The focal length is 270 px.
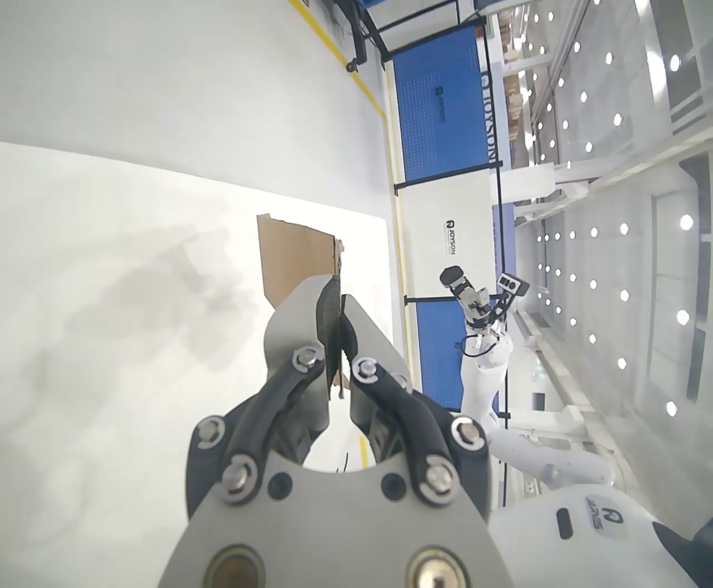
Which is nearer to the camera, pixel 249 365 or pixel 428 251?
pixel 249 365

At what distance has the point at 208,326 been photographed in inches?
12.24

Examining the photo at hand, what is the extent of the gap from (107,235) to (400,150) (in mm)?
3639

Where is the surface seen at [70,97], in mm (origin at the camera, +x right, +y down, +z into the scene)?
(-713, -531, 620)

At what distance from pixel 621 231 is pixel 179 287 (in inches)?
277.23

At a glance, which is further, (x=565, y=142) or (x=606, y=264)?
(x=565, y=142)

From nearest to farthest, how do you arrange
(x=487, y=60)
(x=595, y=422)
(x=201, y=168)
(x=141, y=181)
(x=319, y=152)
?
1. (x=141, y=181)
2. (x=201, y=168)
3. (x=319, y=152)
4. (x=487, y=60)
5. (x=595, y=422)

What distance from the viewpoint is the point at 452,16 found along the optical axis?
2.552 meters

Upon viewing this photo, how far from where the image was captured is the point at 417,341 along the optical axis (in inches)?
140.00

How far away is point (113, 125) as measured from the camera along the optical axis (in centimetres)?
71.9

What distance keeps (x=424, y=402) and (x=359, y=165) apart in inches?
100.67

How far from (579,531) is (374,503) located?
0.630 meters

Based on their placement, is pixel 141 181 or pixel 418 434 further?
pixel 141 181

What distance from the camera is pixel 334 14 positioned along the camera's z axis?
2.026 m

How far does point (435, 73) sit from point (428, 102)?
1.021 feet

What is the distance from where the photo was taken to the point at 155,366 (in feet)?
0.837

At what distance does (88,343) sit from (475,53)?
4.004 meters

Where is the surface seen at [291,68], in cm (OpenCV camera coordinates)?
(-28.7, -134.4, 149.2)

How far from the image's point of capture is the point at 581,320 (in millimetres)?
5733

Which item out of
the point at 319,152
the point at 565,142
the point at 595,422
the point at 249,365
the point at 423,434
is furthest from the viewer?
the point at 565,142

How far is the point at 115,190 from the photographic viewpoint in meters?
0.227

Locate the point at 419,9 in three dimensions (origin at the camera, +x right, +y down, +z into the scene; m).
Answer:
(0.742, -2.744, 2.317)

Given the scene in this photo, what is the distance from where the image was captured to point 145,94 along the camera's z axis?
2.620 ft
